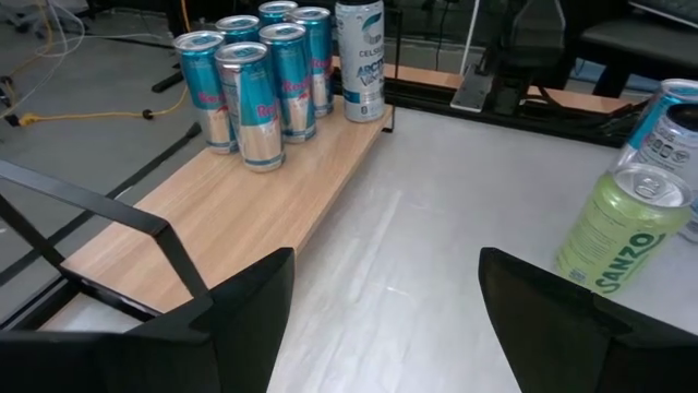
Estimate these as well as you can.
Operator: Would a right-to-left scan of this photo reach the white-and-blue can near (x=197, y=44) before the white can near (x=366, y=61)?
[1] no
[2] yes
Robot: 1
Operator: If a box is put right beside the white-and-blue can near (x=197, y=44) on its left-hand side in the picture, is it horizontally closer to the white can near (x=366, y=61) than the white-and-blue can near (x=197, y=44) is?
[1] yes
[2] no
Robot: 2
